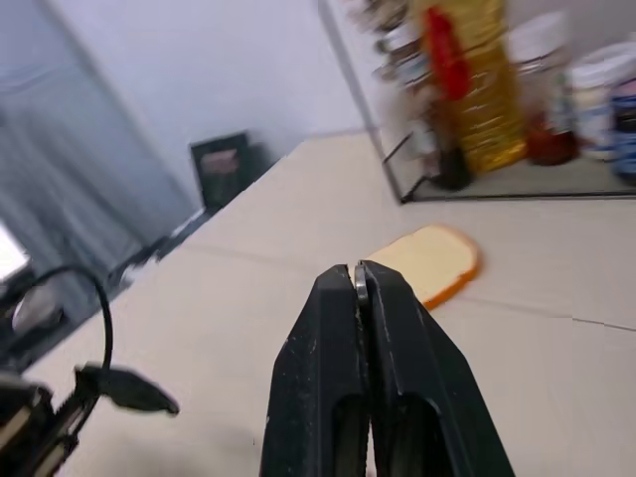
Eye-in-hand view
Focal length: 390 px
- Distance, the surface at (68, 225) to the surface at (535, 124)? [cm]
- 113 cm.
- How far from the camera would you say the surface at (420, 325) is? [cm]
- 7 cm.
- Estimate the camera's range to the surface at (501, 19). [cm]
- 38 cm.
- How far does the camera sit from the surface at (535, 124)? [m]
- 0.41 m.
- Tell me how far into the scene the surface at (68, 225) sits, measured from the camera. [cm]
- 108 cm.
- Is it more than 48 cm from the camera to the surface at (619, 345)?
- No.
